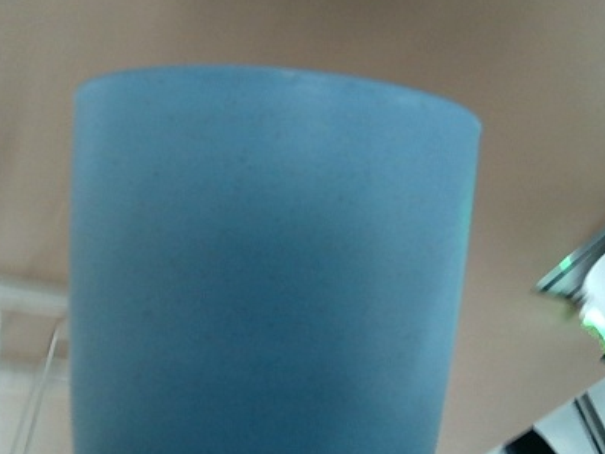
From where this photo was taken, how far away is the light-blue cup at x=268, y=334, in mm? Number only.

87

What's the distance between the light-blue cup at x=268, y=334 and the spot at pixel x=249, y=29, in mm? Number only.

281

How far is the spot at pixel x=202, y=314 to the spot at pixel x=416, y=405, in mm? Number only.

41

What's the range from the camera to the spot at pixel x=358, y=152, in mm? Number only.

84

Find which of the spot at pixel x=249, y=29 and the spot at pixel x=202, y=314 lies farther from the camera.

spot at pixel x=249, y=29

